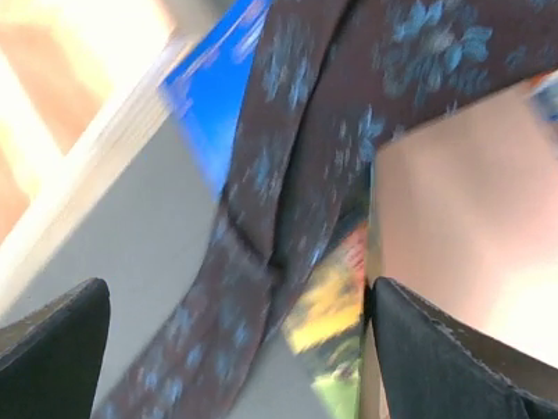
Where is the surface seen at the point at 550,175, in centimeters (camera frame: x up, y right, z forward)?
(1.2, 9.7, 19.9)

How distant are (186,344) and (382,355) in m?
0.236

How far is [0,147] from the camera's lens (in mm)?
407

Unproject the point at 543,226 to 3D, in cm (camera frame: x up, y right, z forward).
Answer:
(-0.6, 9.6, 20.2)

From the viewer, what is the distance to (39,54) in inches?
13.47

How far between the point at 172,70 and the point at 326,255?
0.123 m

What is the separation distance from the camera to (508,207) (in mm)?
206

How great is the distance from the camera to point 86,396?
0.413ft

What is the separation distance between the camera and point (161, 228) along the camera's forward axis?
1.129 feet

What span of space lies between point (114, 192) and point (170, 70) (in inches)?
4.58

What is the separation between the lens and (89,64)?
34.5 centimetres

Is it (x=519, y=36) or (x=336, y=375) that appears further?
(x=336, y=375)

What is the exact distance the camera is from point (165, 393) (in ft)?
1.210

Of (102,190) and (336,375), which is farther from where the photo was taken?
(102,190)

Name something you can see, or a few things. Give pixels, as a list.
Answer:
- tie (364,43)

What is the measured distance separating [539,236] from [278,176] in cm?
10.5

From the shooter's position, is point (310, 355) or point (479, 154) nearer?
point (479, 154)

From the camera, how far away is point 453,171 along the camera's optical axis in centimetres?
21.2
